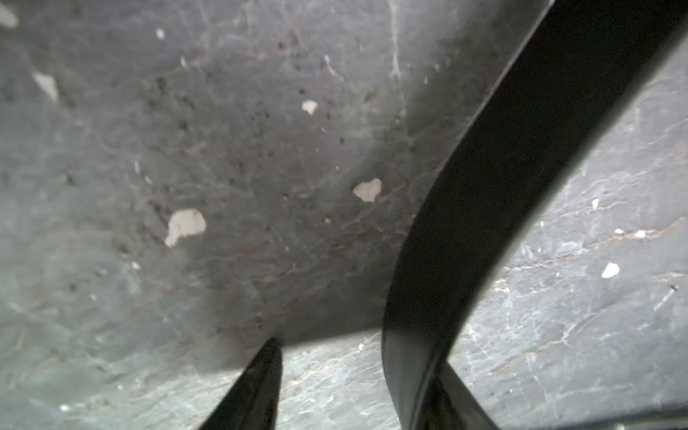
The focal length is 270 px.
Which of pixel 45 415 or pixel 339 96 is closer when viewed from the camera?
pixel 339 96

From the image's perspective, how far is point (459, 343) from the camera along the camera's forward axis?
0.116 m

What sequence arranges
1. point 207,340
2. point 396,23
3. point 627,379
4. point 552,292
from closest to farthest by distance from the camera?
point 396,23 < point 207,340 < point 552,292 < point 627,379

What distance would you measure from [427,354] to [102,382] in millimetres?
103

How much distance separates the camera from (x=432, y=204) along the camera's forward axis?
0.267 feet

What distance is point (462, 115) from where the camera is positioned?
73mm

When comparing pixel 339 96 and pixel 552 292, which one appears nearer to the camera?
pixel 339 96

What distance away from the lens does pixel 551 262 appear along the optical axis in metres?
0.106

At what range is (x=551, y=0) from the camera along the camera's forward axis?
0.066 metres

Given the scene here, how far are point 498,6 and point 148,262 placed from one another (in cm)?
11.1

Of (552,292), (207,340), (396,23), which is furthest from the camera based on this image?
(552,292)

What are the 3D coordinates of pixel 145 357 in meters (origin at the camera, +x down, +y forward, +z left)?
(0.042, 0.088, 0.064)

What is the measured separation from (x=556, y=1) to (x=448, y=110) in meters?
0.035

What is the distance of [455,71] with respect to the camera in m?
0.069

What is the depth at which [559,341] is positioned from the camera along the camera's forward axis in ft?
0.420

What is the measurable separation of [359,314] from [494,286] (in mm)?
55

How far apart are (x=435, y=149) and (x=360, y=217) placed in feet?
0.093

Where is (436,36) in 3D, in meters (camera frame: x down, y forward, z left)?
(-0.041, 0.064, -0.023)

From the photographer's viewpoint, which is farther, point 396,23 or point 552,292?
point 552,292

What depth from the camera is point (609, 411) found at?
16.4 cm

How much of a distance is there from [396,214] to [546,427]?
0.172 m

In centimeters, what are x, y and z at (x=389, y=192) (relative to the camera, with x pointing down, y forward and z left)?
(-0.6, 7.9, -1.4)

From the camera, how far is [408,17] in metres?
0.062
